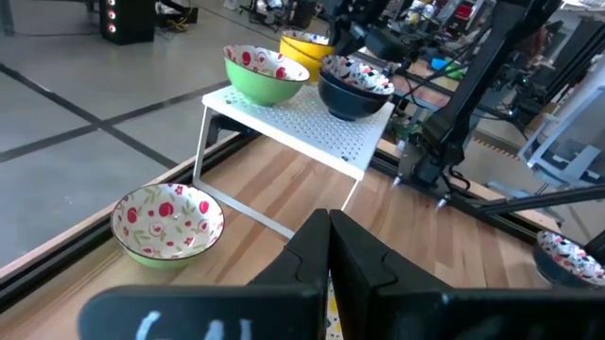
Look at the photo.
Can you tell me which is farther away, the spot at (85, 54) or the spot at (290, 229)? Answer: spot at (85, 54)
Quick one: the spot at (226, 41) or the spot at (410, 273), which is farther out from the camera? Answer: spot at (226, 41)
Could you estimate how much farther the spot at (51, 27) is from the camera than the spot at (172, 150)? Answer in centimetres. Leave out the unit. Answer: 88
Is the spot at (108, 157) out past 300 centimetres from the camera? Answer: Nope.
